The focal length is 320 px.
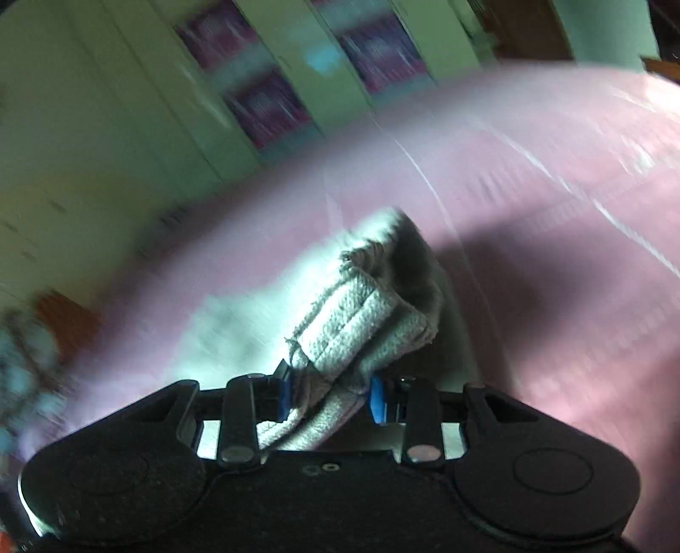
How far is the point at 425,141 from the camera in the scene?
1.996 feet

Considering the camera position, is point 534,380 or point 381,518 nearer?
point 381,518

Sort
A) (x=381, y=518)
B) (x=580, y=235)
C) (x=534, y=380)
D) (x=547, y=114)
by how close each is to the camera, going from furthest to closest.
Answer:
1. (x=547, y=114)
2. (x=580, y=235)
3. (x=534, y=380)
4. (x=381, y=518)

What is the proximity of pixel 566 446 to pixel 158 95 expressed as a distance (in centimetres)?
234.4

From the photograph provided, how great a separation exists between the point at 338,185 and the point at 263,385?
616 mm

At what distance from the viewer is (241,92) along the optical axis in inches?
64.25

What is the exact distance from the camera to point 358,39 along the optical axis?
1.457 m

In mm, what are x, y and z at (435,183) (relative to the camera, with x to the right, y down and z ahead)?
(152, -162, 446)

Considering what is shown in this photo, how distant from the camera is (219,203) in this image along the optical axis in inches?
54.06

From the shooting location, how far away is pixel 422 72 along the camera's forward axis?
5.186ft

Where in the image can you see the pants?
[361, 306]

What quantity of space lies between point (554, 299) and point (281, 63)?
78.21 inches

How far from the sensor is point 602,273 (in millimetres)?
174

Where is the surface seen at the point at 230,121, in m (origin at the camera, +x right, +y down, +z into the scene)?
(-0.675, -1.075, 1.743)

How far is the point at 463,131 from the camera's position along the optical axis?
55.5 centimetres

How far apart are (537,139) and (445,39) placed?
172.7 centimetres

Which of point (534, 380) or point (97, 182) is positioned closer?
point (534, 380)

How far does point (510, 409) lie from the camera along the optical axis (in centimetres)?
7.4

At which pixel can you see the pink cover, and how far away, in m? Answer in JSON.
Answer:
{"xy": [552, 213], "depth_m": 0.255}
